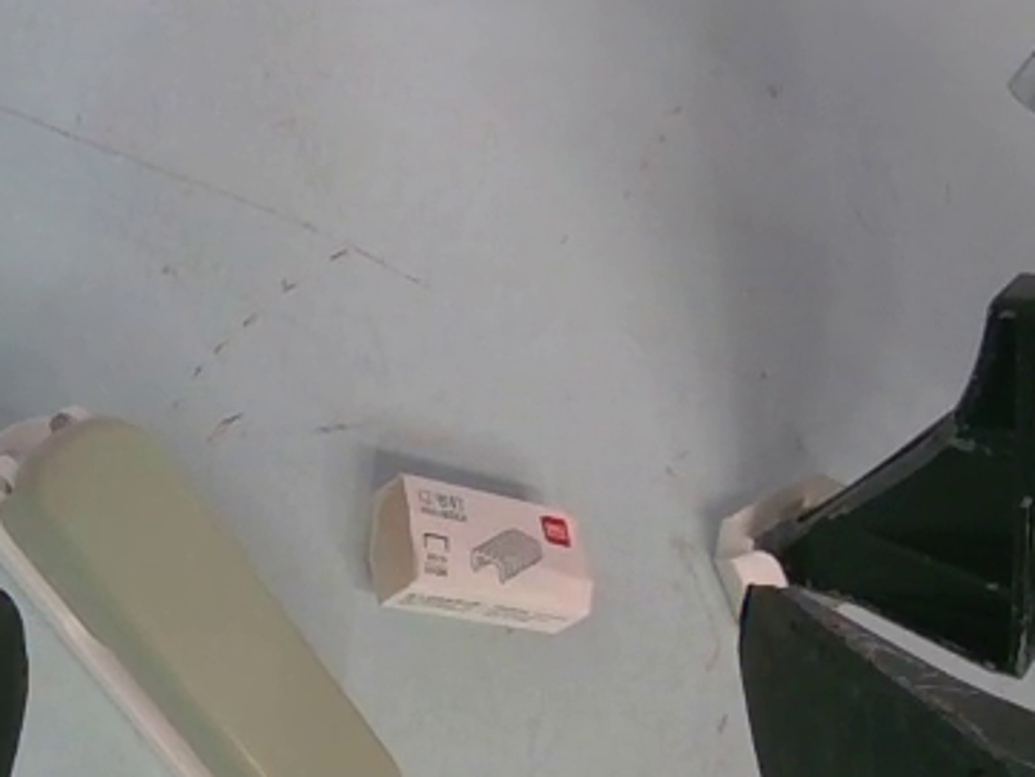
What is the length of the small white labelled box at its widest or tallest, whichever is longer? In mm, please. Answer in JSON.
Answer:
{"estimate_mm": 58}
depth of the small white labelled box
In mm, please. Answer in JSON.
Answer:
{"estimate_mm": 298}
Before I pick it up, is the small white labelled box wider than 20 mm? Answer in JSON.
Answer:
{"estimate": true}
